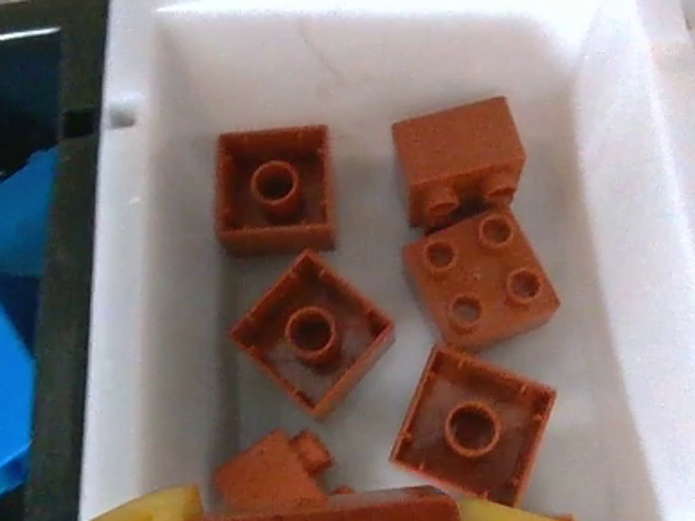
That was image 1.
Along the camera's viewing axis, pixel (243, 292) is 0.205 m out.
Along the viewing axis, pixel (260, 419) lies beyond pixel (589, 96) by 0.027 m.
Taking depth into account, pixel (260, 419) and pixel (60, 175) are 0.088 m apart.
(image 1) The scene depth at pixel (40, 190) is 0.193 m.
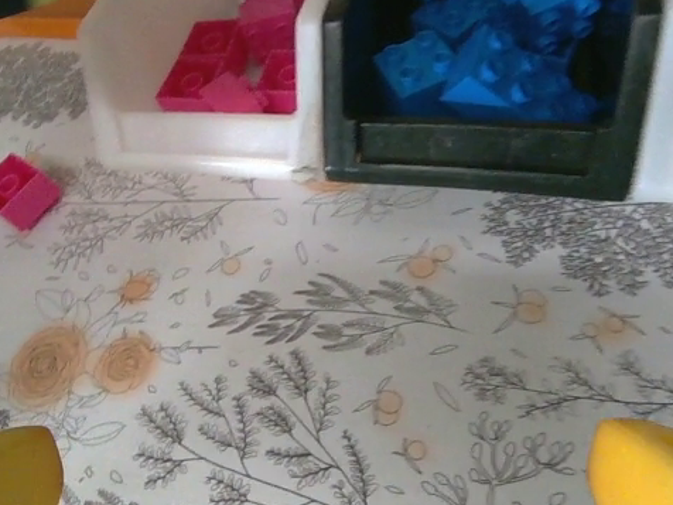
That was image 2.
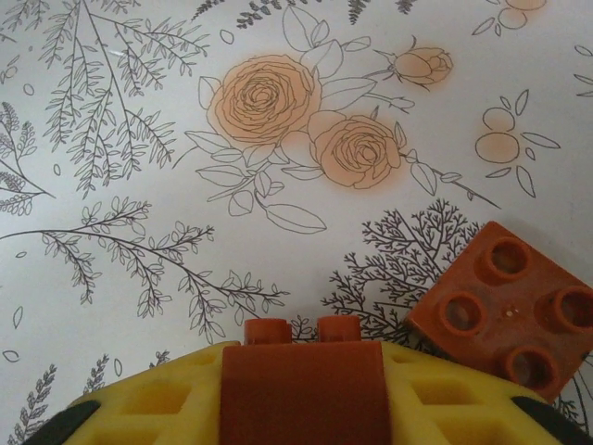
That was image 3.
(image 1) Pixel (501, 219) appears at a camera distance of 0.187 m.
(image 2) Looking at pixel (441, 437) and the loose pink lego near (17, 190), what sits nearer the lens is pixel (441, 437).
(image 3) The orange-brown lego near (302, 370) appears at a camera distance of 0.074 m.
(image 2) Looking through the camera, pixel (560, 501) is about 0.187 m away.
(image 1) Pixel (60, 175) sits 0.144 m from the camera.
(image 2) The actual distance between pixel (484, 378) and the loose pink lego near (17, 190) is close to 0.256 m.
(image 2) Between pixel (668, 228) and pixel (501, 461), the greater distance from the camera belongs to pixel (668, 228).
